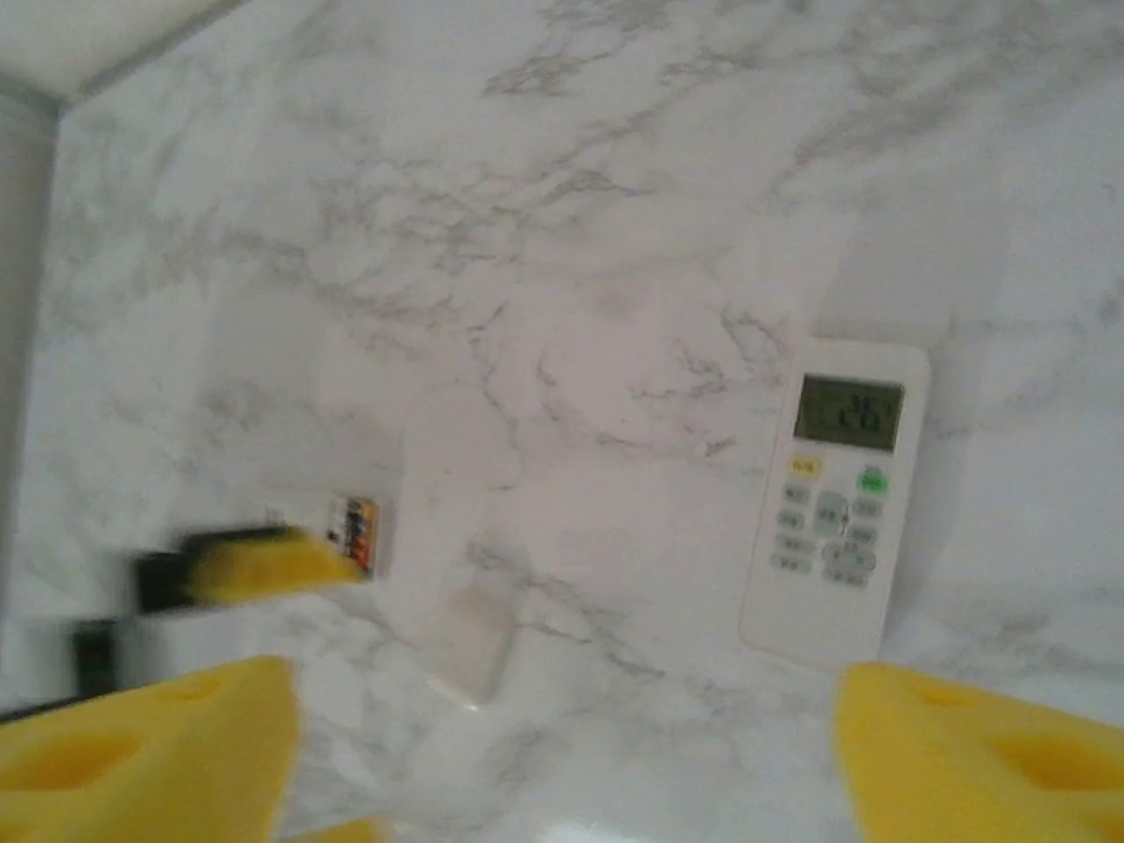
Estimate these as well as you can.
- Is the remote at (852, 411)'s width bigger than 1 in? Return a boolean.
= True
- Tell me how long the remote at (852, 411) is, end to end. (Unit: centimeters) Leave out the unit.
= 12.9
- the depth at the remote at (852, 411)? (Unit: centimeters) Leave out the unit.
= 27.1
